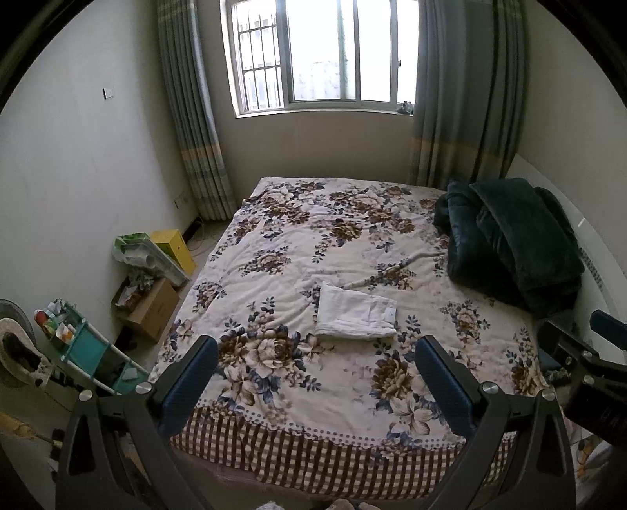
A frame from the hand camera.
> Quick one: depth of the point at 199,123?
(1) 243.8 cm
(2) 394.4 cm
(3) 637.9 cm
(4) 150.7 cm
4
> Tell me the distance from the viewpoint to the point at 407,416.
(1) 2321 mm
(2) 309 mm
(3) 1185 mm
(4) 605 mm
4
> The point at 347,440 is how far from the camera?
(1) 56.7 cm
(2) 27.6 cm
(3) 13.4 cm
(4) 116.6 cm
1
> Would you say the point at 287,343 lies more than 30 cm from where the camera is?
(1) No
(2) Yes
2
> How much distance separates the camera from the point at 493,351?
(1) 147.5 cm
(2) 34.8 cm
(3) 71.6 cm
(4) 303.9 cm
3
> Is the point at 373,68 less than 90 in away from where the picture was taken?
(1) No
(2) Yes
2
